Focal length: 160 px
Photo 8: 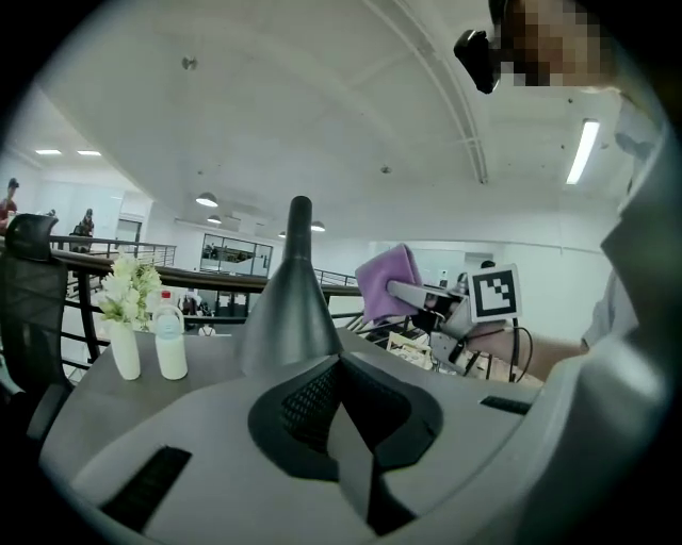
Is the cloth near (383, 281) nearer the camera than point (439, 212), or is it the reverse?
cloth near (383, 281)

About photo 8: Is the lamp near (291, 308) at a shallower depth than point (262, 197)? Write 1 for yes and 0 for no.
1

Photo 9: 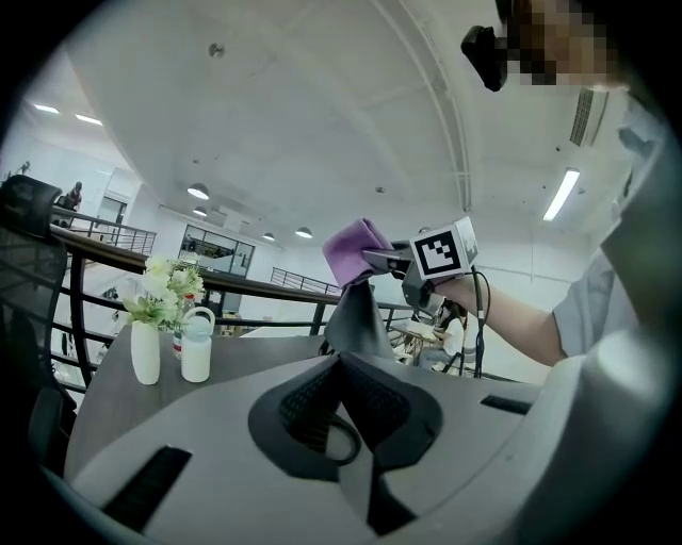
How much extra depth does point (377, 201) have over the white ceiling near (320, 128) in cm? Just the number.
186

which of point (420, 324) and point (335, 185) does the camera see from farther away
point (335, 185)

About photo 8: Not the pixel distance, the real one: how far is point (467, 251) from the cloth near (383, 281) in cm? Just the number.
451

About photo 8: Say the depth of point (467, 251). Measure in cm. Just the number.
345

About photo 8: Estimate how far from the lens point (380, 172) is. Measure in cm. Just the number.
321

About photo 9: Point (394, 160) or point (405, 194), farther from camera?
point (405, 194)

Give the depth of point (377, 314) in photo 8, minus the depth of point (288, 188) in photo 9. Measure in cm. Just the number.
-374

